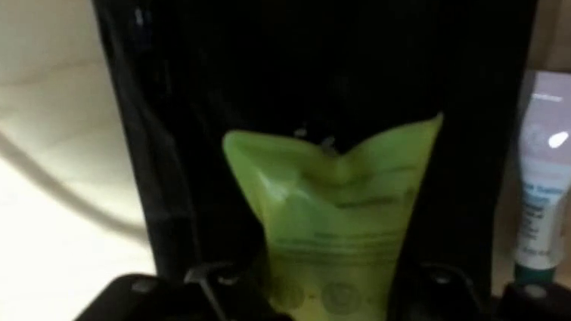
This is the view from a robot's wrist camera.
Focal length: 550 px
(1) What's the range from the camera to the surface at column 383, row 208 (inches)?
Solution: 5.6 in
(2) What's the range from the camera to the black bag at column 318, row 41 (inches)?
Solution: 5.6 in
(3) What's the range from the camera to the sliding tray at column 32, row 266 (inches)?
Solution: 6.4 in
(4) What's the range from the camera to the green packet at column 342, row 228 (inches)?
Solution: 5.5 in
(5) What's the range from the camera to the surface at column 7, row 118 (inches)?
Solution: 5.6 in
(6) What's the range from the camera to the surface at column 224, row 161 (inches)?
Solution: 5.8 in
